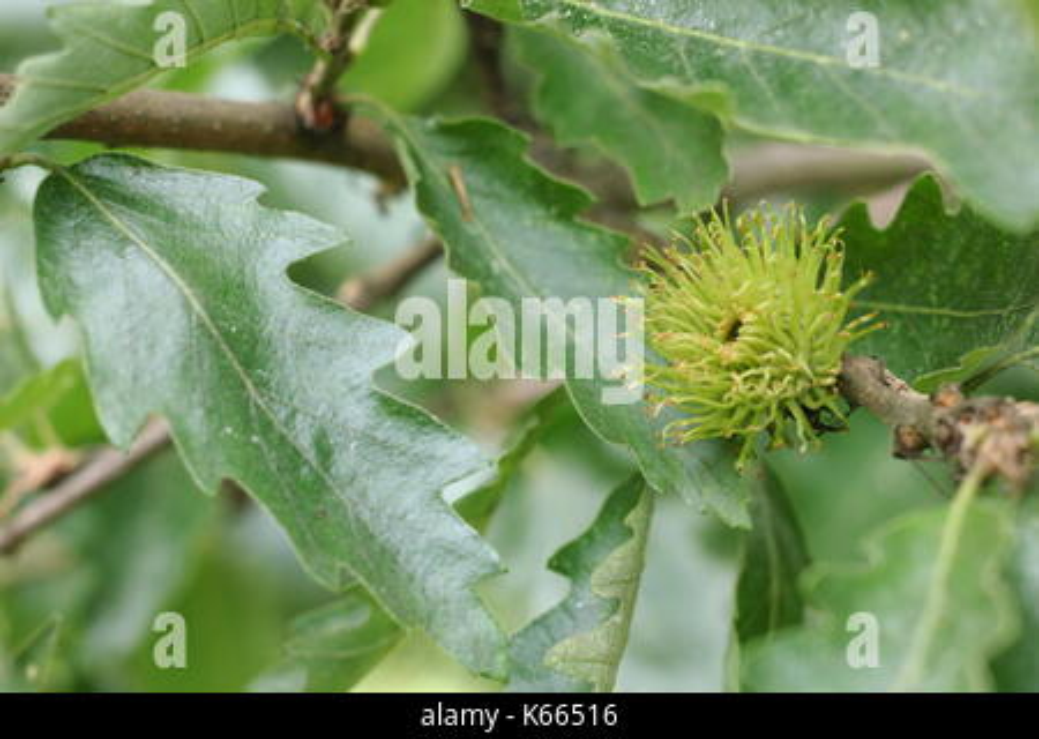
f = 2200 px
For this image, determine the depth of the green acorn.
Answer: Roughly 266 millimetres.
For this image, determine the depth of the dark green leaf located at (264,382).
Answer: Roughly 268 millimetres.
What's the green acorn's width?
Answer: Roughly 29 millimetres.
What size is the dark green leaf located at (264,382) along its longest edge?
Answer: Probably 80 millimetres.
